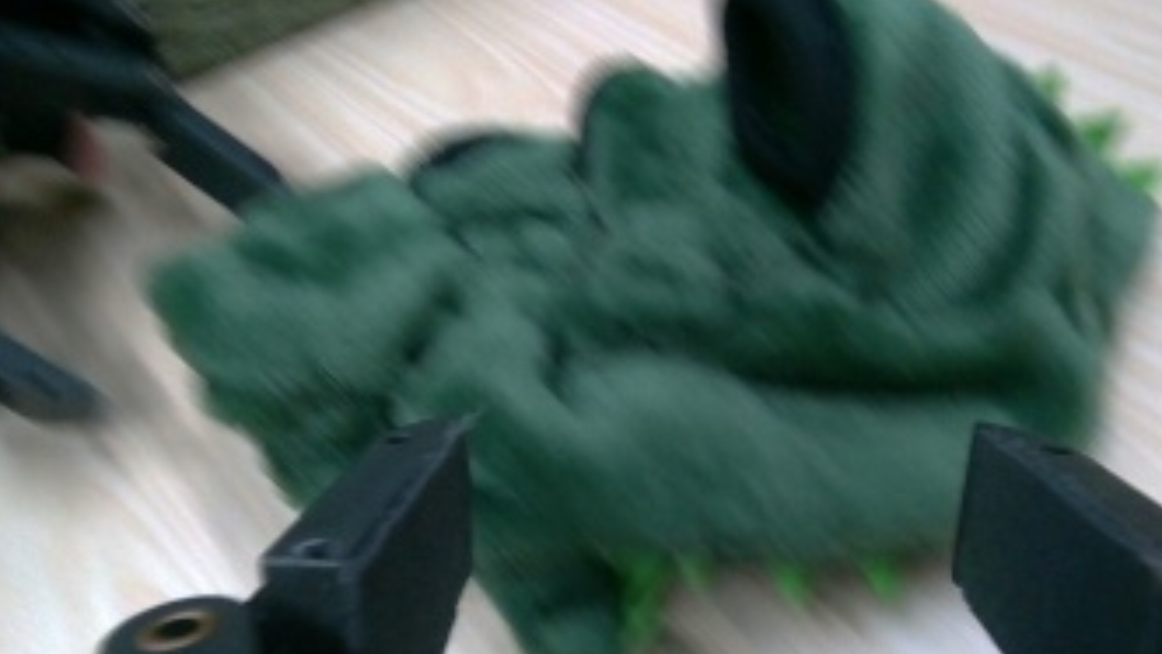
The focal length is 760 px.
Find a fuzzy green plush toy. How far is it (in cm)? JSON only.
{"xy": [726, 295], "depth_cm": 16.1}
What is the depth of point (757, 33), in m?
0.16
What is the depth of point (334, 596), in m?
0.06
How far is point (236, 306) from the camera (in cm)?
16.2
